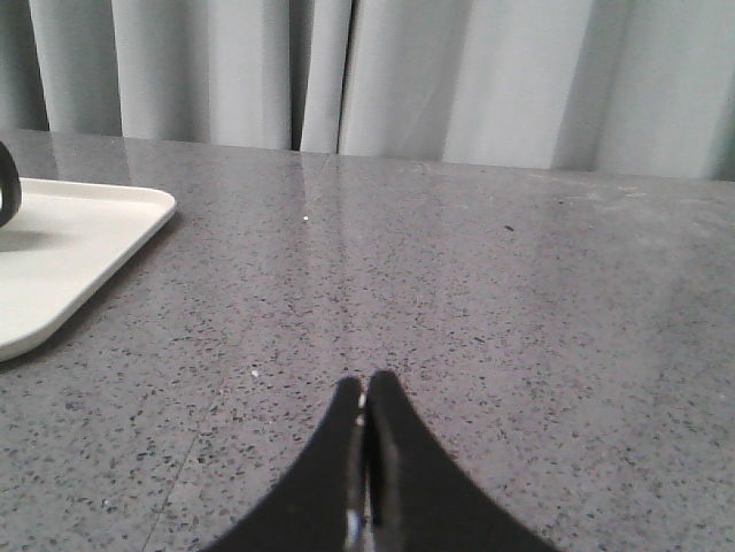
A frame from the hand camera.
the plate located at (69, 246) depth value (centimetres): 36.4
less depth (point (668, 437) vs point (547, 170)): point (668, 437)
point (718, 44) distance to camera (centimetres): 57.3
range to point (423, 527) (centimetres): 6.5
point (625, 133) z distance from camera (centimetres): 64.3
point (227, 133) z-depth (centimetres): 63.6
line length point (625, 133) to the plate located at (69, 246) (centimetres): 57.4
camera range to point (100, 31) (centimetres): 62.0
